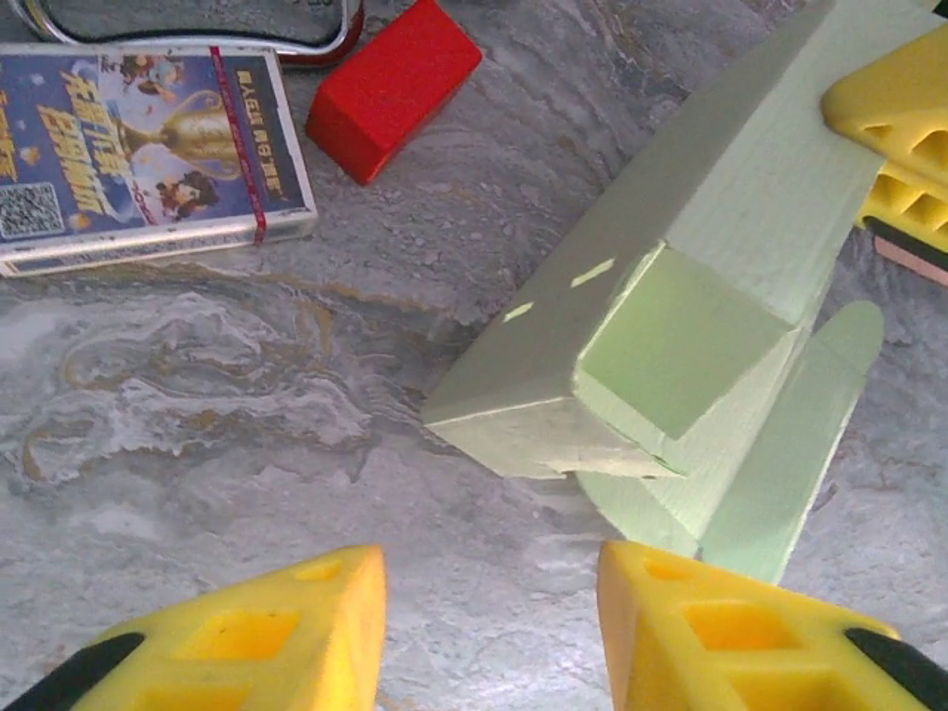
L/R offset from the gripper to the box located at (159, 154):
left: 10 cm
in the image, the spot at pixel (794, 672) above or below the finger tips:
below
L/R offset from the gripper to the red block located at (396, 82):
left: 3 cm
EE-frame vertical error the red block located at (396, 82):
up: 7 cm
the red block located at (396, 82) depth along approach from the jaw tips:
15 cm
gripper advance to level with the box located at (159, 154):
11 cm
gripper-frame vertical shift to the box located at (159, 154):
up: 5 cm
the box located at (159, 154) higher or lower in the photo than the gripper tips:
higher
